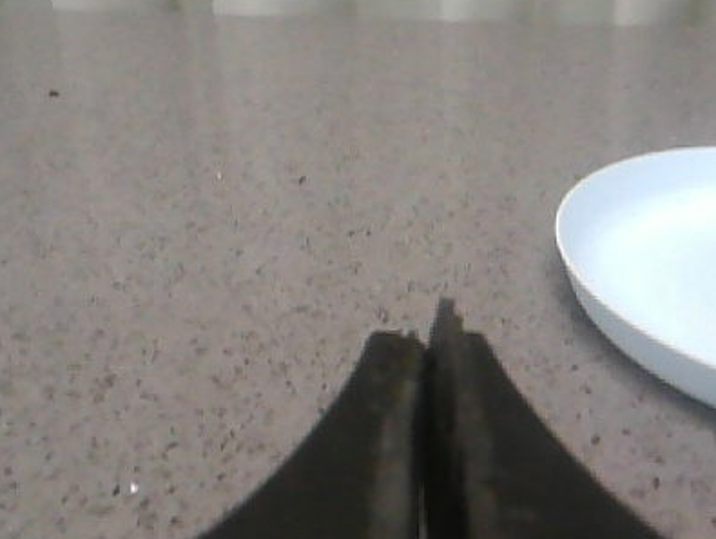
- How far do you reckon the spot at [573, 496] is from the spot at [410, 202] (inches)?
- about 11.8 inches
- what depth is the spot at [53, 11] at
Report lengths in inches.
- about 27.7 inches
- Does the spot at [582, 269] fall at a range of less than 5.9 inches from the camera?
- nope
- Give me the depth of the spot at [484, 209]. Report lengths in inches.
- about 14.6 inches
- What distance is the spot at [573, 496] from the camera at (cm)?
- about 8.0 centimeters
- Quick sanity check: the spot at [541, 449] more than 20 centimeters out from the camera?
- nope
